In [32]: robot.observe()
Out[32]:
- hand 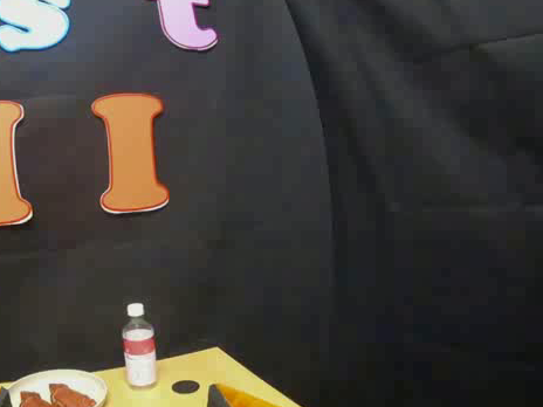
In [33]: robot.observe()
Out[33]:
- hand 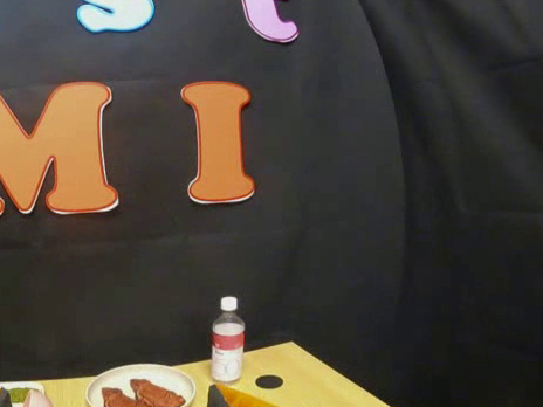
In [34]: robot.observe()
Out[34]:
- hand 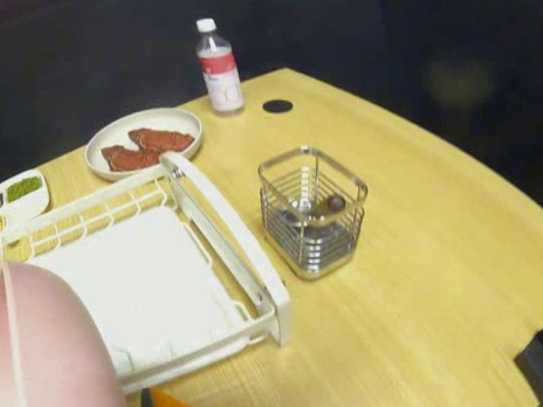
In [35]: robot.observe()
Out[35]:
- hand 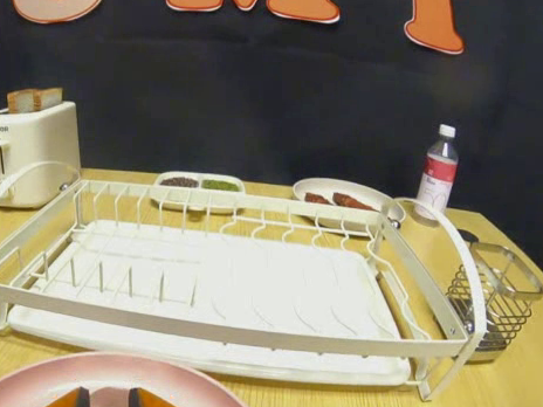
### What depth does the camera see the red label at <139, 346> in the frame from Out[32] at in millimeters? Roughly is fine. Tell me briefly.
605 millimeters or so.

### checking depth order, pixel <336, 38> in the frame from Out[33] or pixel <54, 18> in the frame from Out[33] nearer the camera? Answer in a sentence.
I'd say pixel <54, 18> in the frame from Out[33].

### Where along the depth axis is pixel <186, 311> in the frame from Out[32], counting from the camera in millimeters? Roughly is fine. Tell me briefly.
About 856 millimeters from the camera.

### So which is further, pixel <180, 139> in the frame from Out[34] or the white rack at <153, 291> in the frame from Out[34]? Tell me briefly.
Pixel <180, 139> in the frame from Out[34], by depth.

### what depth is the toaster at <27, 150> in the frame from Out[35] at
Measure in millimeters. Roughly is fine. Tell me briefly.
Depth: 431 millimeters.

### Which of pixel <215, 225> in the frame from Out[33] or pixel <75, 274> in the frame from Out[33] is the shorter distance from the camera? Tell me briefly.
Looks like pixel <75, 274> in the frame from Out[33].

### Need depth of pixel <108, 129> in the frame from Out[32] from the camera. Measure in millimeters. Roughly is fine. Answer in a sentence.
Its depth is about 767 millimeters.

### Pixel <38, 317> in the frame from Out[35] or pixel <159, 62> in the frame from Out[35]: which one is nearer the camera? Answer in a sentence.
It's pixel <38, 317> in the frame from Out[35].

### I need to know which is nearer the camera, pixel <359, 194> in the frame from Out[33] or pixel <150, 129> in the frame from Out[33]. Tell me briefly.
Should be pixel <150, 129> in the frame from Out[33].

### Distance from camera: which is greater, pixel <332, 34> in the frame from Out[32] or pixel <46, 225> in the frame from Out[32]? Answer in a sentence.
Pixel <332, 34> in the frame from Out[32] is more distant.

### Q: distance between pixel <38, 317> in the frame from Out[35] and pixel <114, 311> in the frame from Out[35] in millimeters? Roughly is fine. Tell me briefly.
About 91 millimeters.

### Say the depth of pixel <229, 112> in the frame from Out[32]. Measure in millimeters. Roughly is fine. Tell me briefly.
Roughly 939 millimeters.

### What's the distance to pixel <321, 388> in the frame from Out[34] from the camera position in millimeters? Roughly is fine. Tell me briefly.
Looks like 277 millimeters.

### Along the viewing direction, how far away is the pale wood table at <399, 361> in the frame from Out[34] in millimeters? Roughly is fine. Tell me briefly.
About 292 millimeters from the camera.

